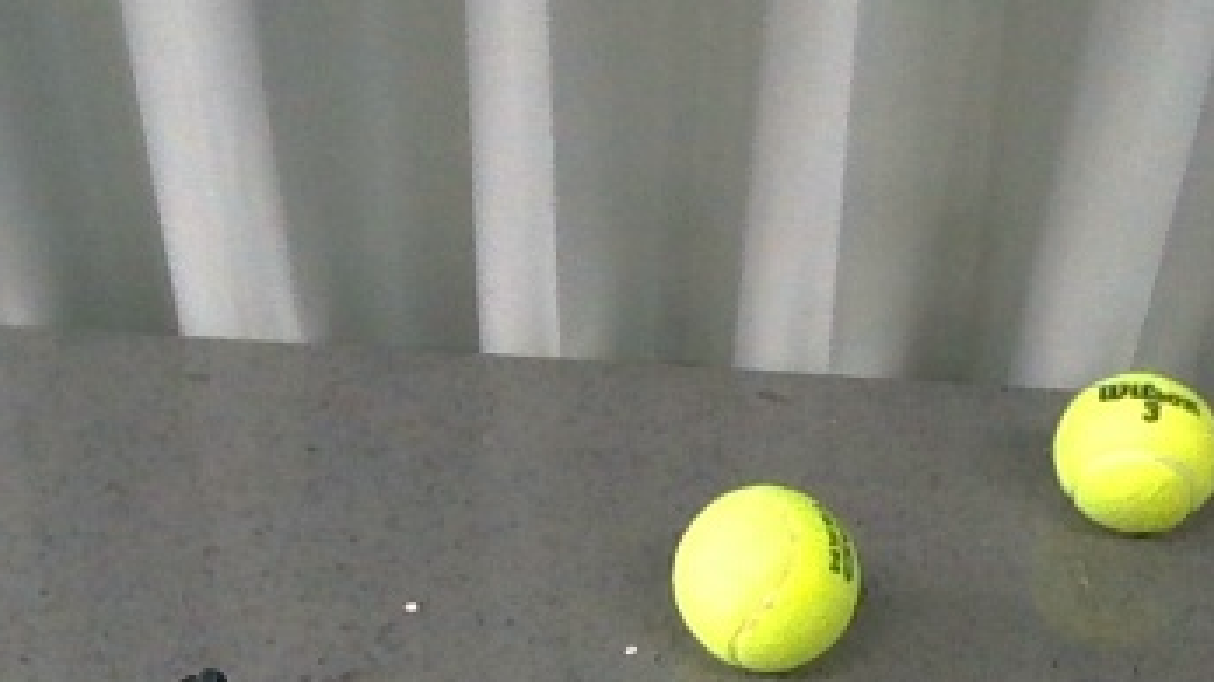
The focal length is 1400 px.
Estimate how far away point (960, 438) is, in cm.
67.0
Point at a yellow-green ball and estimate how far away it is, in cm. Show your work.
Position in the image: (1138, 452)
Edge pixels: (1138, 372), (1138, 533)
Span in the image = 533 - 372 = 161 px
Real span ≈ 6.8 cm
Distance = focal length · real span / span in the image = 1400 · 6.8 / 161 = 59.1 cm
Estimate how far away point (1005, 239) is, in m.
0.69
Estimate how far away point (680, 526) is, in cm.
59.0
